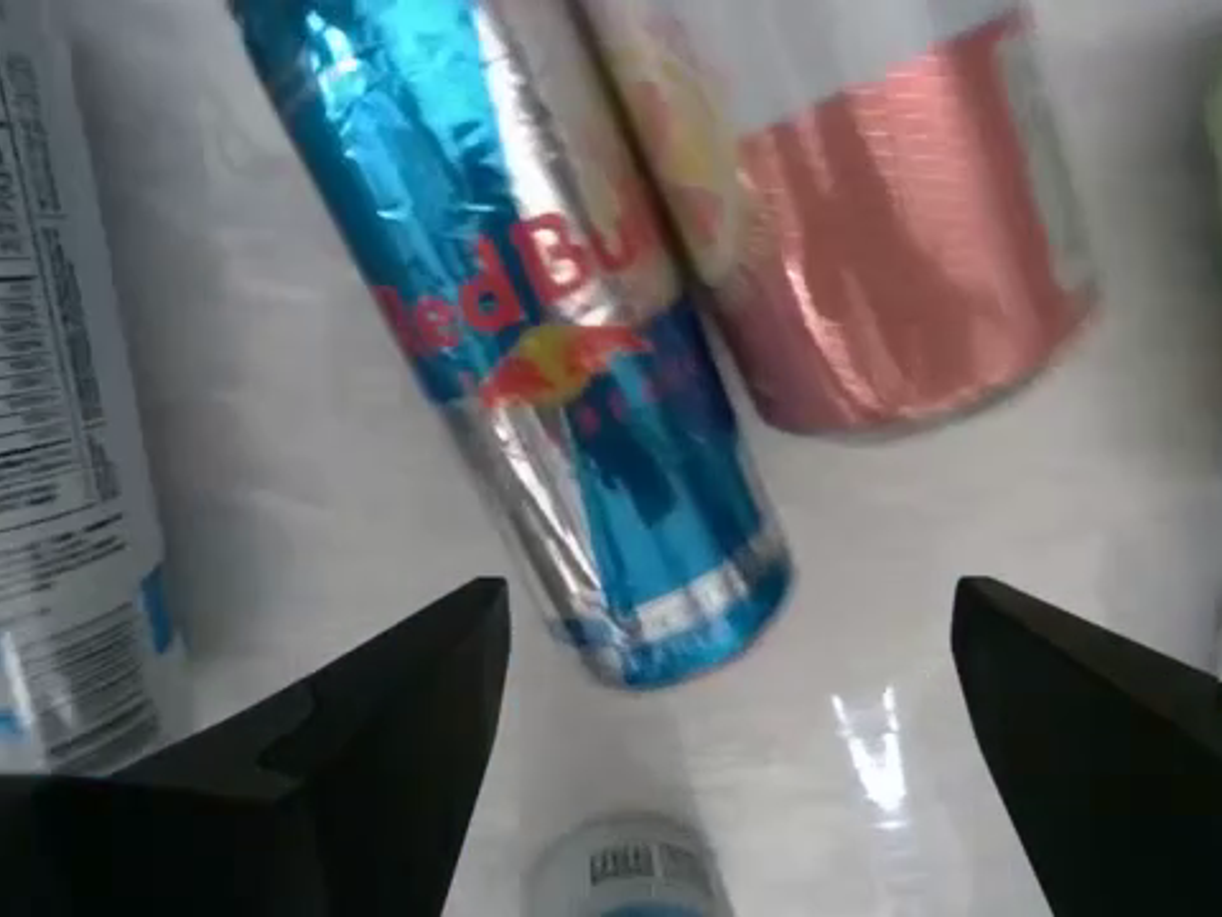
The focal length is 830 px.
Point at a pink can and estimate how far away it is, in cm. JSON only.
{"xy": [849, 131], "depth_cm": 12.0}
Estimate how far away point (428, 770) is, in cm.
7.8
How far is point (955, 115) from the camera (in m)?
0.121
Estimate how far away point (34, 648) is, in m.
0.137
